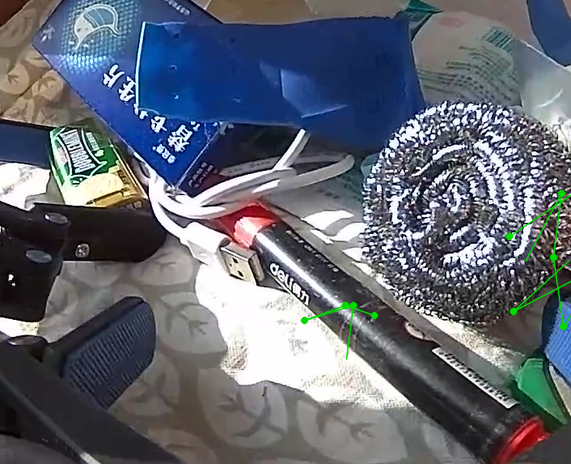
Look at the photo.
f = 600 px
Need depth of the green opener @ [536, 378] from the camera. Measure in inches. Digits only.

4.7

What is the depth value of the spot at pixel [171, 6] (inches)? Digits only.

6.4

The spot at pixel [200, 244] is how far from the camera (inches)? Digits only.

6.8

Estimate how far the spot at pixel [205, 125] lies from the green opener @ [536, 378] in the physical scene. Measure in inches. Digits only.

4.2

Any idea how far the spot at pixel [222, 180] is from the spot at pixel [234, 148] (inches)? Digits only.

0.4

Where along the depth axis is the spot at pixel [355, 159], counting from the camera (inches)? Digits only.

6.8

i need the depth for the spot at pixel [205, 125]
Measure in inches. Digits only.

6.4

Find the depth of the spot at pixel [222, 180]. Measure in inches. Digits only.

6.8

